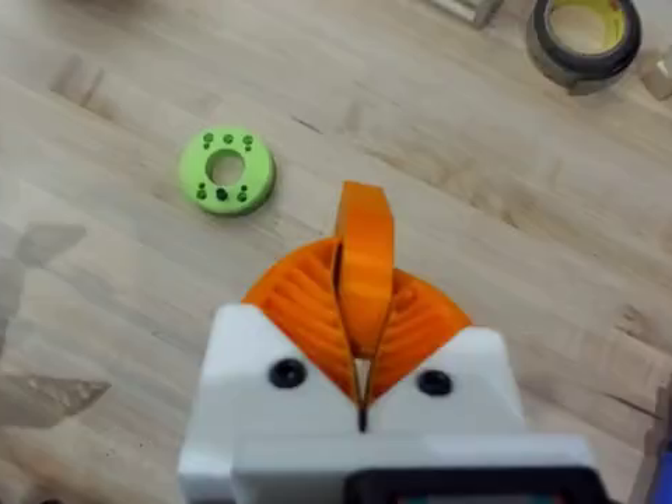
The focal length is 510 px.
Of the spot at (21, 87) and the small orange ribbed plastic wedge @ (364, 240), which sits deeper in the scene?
The spot at (21, 87).
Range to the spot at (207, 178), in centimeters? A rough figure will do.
49 cm.
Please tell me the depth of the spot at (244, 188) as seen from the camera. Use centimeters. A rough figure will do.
49 cm.
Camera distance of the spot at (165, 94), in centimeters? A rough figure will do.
53 cm.
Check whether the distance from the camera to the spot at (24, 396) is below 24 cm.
No.
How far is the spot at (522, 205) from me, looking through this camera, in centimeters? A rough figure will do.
50 cm.
